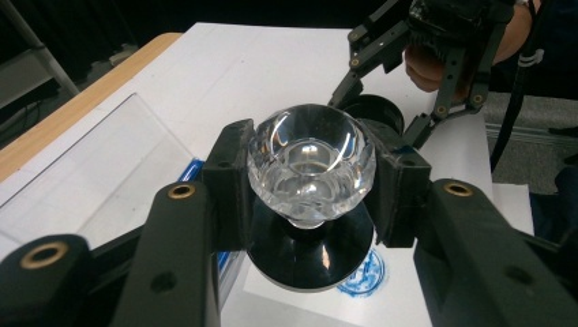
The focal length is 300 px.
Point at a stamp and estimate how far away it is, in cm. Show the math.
Position in the image: (361, 282)
Edges: (351, 295), (382, 259)
Size in pixels = sqrt((382 - 351)^2 + (295 - 259)^2) = 48 px
Real size: about 3.7 cm
Depth = focal length * real size / size in pixels = 300 * 3.7 / 48 = 23.1 cm
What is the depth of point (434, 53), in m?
0.23
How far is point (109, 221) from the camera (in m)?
0.28
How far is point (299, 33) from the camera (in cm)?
50.8
